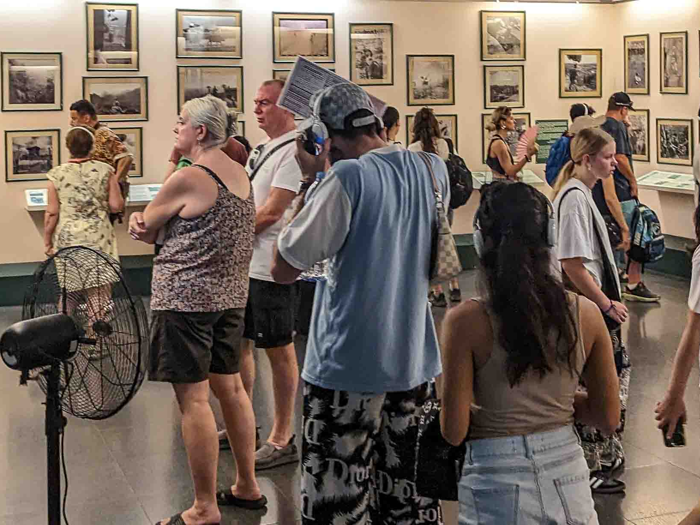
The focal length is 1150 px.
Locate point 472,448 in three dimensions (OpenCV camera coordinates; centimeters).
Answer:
(32, 49, 300)

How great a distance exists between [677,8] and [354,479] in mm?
10652

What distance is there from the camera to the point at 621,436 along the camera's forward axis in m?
6.39

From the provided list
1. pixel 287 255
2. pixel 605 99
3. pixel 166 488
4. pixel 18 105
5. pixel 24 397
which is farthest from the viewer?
pixel 605 99

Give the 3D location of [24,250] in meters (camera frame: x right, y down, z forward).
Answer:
(-3.47, -0.12, 12.69)

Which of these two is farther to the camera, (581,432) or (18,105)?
(18,105)

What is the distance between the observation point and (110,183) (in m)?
9.03

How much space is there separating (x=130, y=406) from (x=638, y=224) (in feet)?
12.4

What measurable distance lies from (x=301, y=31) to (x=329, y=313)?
1007 centimetres

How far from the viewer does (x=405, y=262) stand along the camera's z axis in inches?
149

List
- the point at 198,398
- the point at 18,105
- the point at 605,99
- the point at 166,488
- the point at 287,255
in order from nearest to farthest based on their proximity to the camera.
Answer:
1. the point at 287,255
2. the point at 198,398
3. the point at 166,488
4. the point at 18,105
5. the point at 605,99

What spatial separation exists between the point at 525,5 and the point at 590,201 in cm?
972

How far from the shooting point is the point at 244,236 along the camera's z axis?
4903mm

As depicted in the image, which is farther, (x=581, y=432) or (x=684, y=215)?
(x=684, y=215)

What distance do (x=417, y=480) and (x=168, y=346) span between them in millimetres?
1929

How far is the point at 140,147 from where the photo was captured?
12970mm

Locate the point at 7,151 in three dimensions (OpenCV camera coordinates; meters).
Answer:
(-3.59, -1.17, 12.53)

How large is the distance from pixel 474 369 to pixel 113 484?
3457mm

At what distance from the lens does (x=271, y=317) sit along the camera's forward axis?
5796mm

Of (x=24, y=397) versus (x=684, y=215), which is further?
(x=684, y=215)

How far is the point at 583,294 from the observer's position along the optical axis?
5.08m

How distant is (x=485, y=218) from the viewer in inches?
117

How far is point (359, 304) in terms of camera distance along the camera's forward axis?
3.72m
